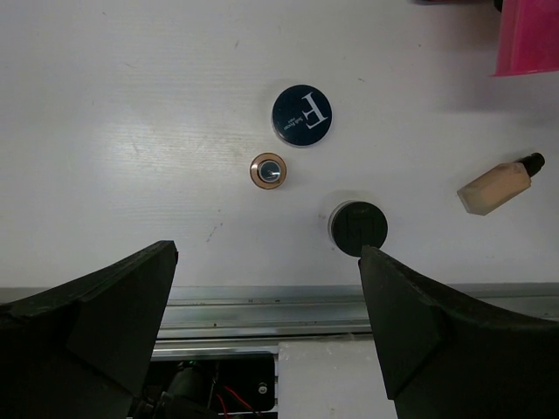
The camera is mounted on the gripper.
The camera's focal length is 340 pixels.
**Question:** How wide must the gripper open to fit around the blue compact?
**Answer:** 6.3 centimeters

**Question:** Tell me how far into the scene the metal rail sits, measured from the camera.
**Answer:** 41.2 centimeters

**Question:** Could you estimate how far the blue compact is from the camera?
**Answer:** 35.9 centimeters

